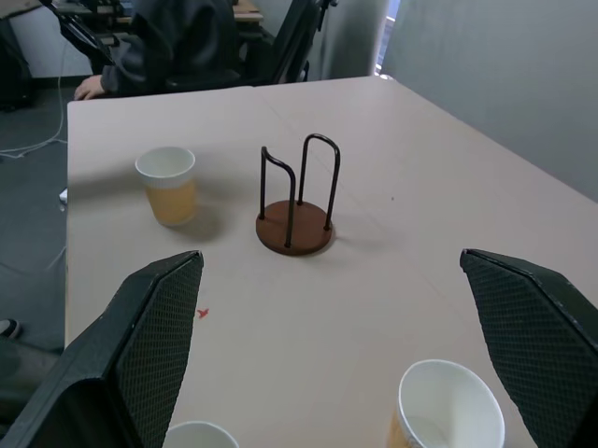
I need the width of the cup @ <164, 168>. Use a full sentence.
To grasp the cup @ <164, 168>, the gripper must open about 58 millimeters.
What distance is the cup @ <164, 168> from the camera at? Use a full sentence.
The camera's distance to the cup @ <164, 168> comes out to 479 millimeters.
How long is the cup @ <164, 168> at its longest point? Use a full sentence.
Measured along its longest side, the cup @ <164, 168> is about 101 millimeters.
